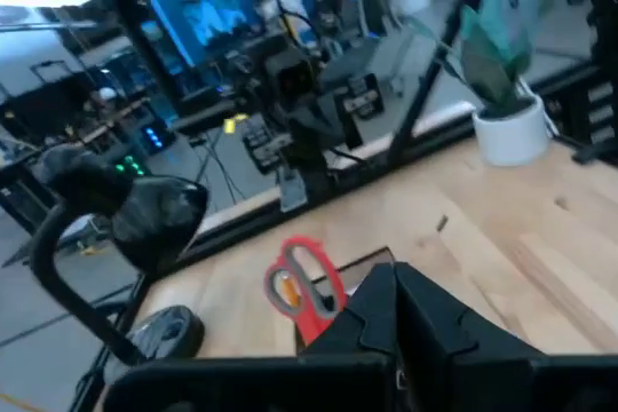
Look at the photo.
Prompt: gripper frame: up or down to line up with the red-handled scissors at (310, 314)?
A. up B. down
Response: B

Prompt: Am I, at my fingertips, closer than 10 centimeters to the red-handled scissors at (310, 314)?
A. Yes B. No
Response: B

